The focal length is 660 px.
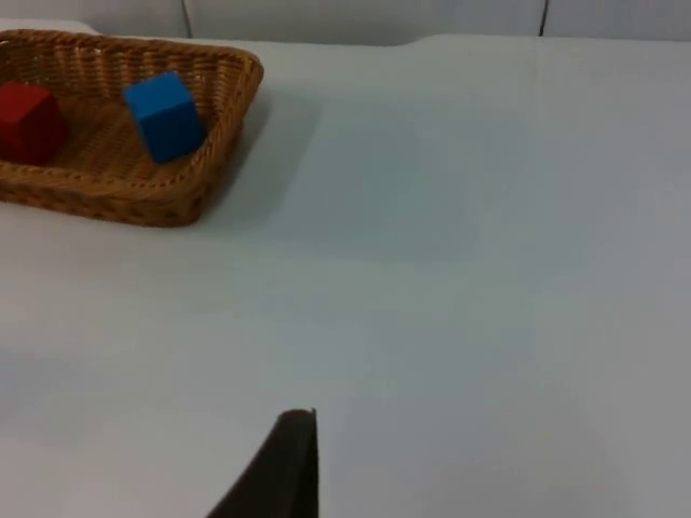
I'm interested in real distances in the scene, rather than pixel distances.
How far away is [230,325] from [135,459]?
0.374ft

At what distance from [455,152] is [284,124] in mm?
167

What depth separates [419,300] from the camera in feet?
1.61

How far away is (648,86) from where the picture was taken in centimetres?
64.9

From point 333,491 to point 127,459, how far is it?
13.3 cm

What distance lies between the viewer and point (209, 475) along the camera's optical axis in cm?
41.1

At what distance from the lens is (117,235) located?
1.808ft

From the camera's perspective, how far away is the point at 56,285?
1.701 ft

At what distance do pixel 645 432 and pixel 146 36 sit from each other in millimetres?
681

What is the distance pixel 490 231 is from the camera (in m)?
0.53

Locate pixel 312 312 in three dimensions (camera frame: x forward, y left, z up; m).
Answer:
(0.489, 0.024, -0.026)

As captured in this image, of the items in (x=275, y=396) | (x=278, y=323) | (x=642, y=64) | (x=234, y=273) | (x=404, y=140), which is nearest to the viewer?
(x=275, y=396)

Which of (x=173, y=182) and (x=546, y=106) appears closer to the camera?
(x=173, y=182)

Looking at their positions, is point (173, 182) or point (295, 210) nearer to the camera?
point (173, 182)

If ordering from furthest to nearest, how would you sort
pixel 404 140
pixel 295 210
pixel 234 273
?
pixel 404 140, pixel 295 210, pixel 234 273

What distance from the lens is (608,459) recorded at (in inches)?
15.94

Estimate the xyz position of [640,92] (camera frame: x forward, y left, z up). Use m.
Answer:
(0.643, -0.287, 0.180)

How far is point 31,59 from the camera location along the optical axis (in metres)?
0.66

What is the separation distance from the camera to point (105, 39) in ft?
2.06

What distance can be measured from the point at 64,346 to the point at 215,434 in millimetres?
140

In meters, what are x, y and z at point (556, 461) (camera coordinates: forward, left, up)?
(0.406, -0.130, -0.112)

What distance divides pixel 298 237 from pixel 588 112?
0.31 meters

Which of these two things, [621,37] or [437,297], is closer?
[437,297]
